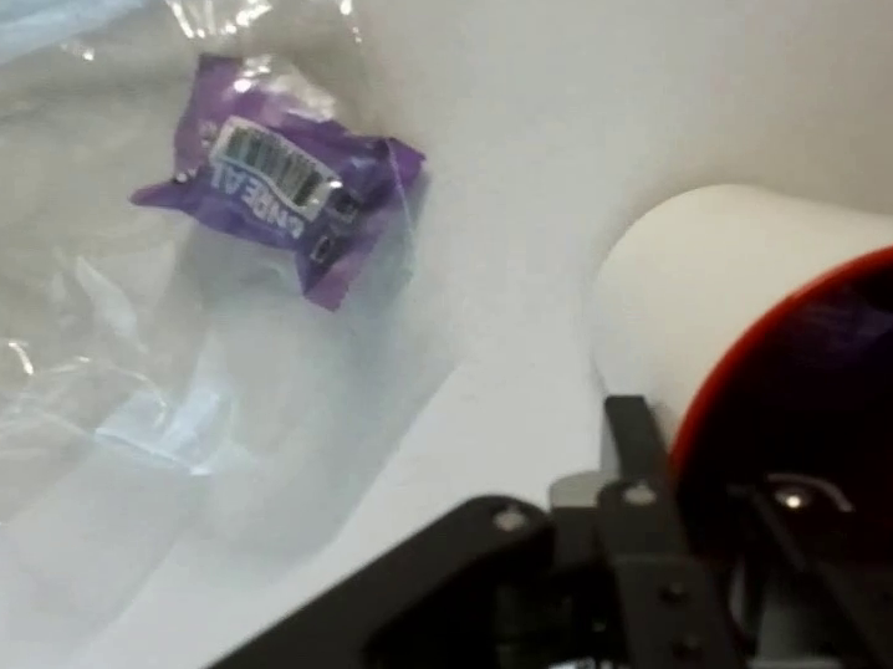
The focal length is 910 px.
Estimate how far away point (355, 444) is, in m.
0.270
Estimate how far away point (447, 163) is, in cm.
24.4
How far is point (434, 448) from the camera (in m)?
0.270
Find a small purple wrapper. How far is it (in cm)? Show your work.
Position in the image: (295, 184)
Endpoints: (175, 130), (382, 234)
Size in the image = sqrt((382 - 175)**2 + (234 - 130)**2) = 232 px
True size ~ 5.9 cm
Depth = focal length * true size / size in the image = 910 * 5.9 / 232 = 23.1 cm
